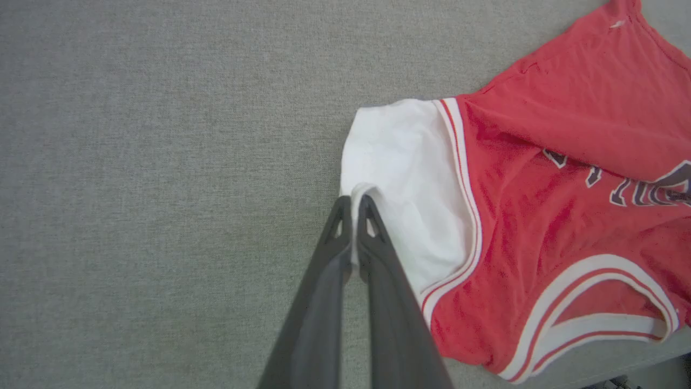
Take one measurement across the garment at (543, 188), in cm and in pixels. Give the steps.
Real span ~ 20.8 cm
Endpoints: (495, 78), (608, 339)
Span in pixels = sqrt((608 - 495)**2 + (339 - 78)**2) = 284 px
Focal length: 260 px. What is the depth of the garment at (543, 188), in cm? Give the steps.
Distance from the camera = focal length * real span / span in pixels = 260 * 20.8 / 284 = 19.0 cm
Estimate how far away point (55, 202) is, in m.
0.14
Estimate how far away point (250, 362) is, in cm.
14.6
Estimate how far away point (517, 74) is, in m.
0.20
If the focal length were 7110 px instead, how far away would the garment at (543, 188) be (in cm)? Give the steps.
Distance from the camera = focal length * real span / span in pixels = 7110 * 20.8 / 284 = 520.7 cm
